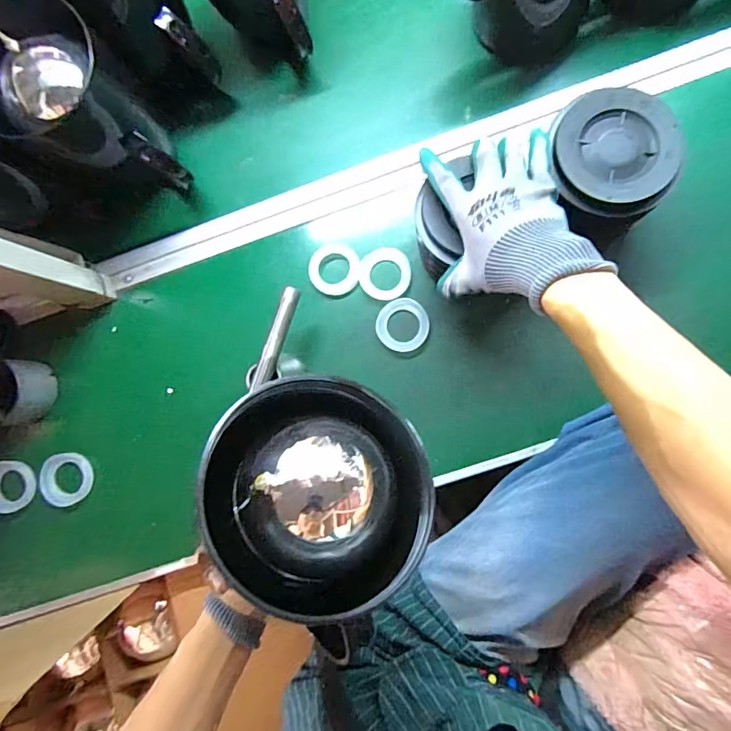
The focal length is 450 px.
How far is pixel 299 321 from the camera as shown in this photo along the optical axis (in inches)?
20.48

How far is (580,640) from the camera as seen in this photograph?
17.32 inches

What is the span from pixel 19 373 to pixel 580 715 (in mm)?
665

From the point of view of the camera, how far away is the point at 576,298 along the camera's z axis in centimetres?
29.7

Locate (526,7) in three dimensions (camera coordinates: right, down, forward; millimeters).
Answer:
(167, -371, 440)

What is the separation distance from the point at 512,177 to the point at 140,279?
0.446 meters

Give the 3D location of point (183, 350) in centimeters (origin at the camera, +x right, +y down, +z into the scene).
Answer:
(-22.6, -2.1, 58.4)

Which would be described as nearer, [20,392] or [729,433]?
[729,433]

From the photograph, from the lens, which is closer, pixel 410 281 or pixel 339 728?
pixel 339 728

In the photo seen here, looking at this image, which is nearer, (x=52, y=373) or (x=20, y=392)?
(x=20, y=392)

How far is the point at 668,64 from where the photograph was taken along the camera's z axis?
1.550 feet

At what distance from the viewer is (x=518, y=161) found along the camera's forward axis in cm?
38.8

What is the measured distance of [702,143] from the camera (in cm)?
47.9

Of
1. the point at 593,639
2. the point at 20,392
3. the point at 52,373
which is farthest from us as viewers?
the point at 52,373

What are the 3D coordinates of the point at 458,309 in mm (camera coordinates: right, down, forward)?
(106, -64, 499)

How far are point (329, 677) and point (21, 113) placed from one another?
0.581 metres

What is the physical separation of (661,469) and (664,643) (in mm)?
208

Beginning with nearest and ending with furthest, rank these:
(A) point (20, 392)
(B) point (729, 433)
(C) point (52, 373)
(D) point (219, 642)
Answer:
(B) point (729, 433), (D) point (219, 642), (A) point (20, 392), (C) point (52, 373)

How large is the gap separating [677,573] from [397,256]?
399 mm

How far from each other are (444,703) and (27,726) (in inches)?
23.53

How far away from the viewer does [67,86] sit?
0.426 meters

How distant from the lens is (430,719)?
1.204 ft

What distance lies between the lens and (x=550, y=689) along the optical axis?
42.6cm
